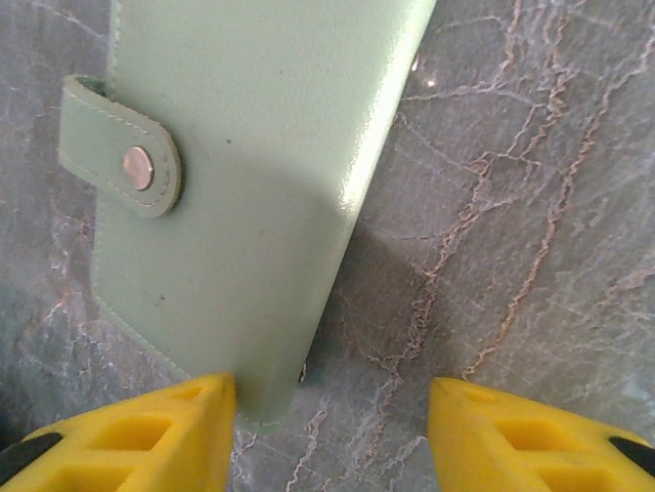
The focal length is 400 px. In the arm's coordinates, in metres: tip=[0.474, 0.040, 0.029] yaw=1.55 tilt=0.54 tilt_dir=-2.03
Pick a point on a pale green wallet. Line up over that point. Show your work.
Pale green wallet: pixel (247, 154)
Where the gripper would land: (350, 374)
Gap right in the image ~ -0.019 m
Gap up in the image ~ 0.055 m
Image right, in the arm's axes = (cos(yaw), sin(yaw)) = (cos(1.55), sin(1.55)) = (0.021, 1.000)
Image up, in the arm's axes = (-sin(yaw), cos(yaw)) = (-1.000, 0.021)
Move = gap right * image right + gap up * image up = -0.019 * (0.021, 1.000) + 0.055 * (-1.000, 0.021) = (-0.055, -0.018) m
Goal = tip + move = (0.474, 0.040) + (-0.055, -0.018) = (0.419, 0.022) m
Length of the move = sqrt((-0.055)**2 + (-0.018)**2) = 0.058 m
Already lined up (within 0.02 m)? 0.058 >= 0.02, so no
